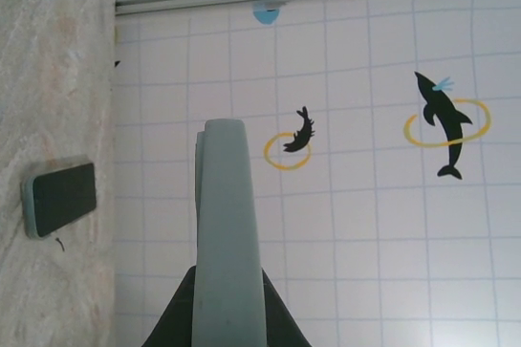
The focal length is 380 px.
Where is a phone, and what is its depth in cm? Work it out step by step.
Location: (58, 197)
Edge pixels: (53, 172), (66, 224)
Apparent size = sqrt((66 - 53)^2 + (224 - 172)^2) = 54 px
Real size: about 6.8 cm
Depth = focal length * real size / apparent size = 380 * 6.8 / 54 = 47.9 cm
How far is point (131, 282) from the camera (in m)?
0.695
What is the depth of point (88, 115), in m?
0.556
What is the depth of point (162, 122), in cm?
70.3
